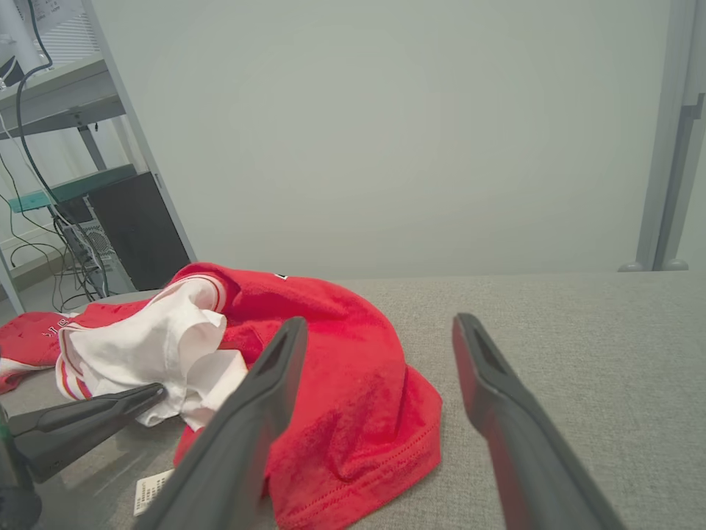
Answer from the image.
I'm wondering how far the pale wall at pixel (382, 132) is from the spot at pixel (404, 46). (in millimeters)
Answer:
I'd say 133mm.
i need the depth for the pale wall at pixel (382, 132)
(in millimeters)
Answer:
About 664mm from the camera.
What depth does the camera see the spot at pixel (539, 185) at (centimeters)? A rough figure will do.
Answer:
Around 61cm.
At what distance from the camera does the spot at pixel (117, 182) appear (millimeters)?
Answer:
Roughly 1576mm.
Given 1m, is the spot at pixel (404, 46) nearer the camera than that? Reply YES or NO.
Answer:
YES
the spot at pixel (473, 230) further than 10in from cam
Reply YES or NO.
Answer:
YES
